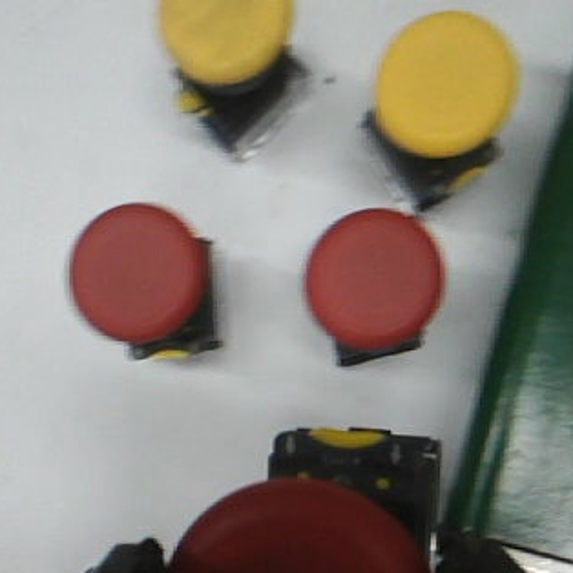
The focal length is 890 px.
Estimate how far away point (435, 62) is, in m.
0.24
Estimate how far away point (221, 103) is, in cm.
28.3
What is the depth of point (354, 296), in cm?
24.2
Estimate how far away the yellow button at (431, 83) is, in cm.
23.4
